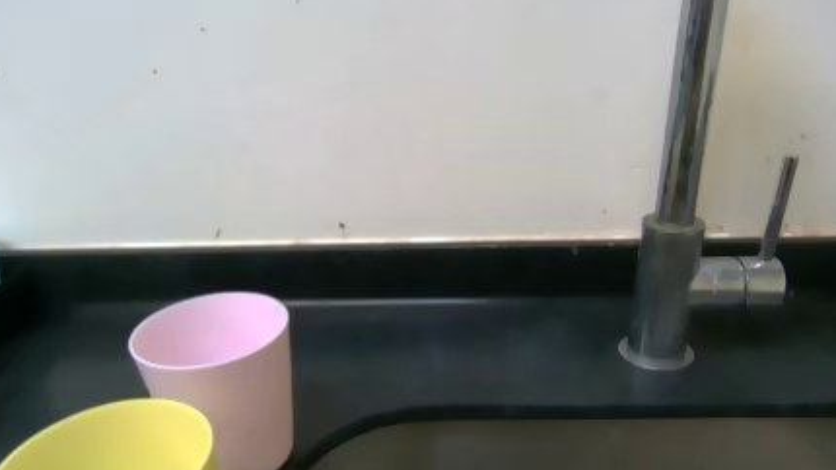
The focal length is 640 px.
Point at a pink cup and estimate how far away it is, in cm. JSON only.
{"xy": [207, 346], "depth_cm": 33.9}
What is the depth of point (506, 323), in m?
0.454
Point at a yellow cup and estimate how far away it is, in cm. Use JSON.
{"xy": [135, 443], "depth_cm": 26.7}
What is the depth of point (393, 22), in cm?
42.9
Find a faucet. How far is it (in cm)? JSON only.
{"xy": [683, 278], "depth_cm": 37.1}
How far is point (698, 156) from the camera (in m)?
0.350
